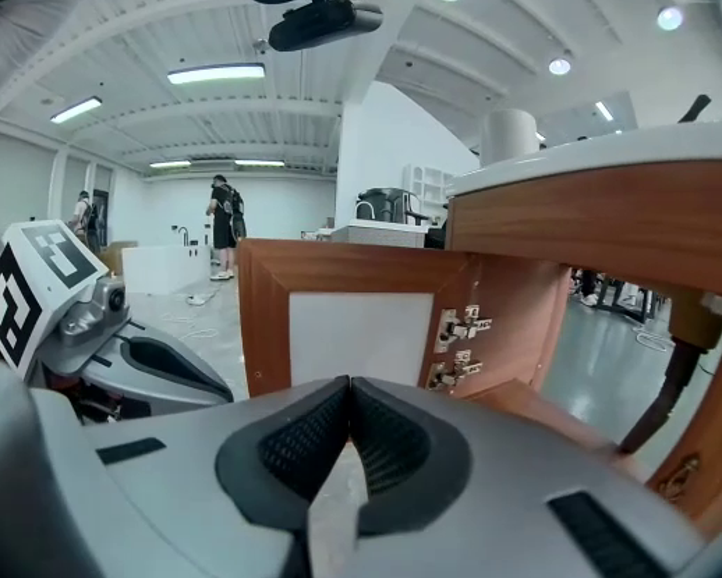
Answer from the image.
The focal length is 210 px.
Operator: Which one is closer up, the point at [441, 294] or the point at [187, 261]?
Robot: point at [441, 294]
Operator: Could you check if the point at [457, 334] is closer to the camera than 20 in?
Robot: Yes.
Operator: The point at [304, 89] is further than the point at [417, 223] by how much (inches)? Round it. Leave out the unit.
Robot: 13
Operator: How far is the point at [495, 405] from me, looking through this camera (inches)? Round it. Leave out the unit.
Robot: 13
